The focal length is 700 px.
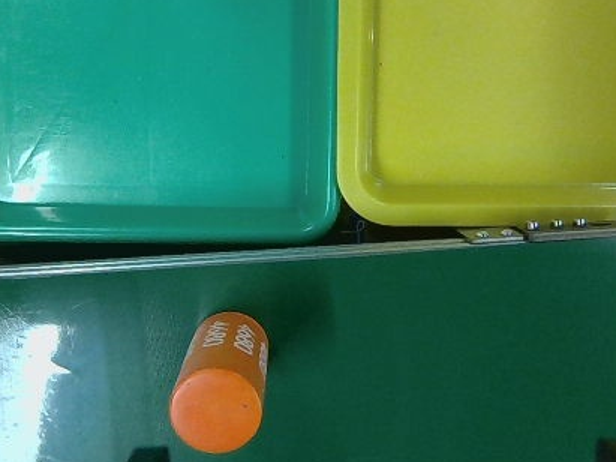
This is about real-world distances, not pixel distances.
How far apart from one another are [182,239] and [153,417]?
111mm

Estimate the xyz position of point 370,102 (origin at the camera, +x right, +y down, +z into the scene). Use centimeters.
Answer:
(4.1, -8.4, 45.5)

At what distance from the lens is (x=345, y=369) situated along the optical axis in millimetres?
425

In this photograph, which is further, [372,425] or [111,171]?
[111,171]

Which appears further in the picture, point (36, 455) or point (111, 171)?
point (111, 171)

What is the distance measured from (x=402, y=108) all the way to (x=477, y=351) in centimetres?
16.4

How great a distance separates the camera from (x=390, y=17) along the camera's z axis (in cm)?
45.1

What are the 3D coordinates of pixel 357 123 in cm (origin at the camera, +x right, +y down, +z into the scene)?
(3.1, -6.8, 43.6)

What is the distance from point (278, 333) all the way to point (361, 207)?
3.77 inches

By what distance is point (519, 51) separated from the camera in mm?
458

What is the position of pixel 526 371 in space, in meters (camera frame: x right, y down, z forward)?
(0.135, 0.086, 0.428)

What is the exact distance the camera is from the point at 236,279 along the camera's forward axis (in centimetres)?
41.3

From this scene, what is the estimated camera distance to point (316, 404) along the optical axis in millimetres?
429

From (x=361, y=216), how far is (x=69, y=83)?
0.212m

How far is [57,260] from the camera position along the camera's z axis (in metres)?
0.478

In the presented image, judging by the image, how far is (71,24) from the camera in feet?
1.477

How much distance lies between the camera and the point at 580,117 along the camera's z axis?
1.530 feet

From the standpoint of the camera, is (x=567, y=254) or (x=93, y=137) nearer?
(x=567, y=254)

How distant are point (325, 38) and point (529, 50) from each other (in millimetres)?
138

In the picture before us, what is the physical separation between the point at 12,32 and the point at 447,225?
30.7cm

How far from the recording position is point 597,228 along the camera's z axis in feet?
1.360
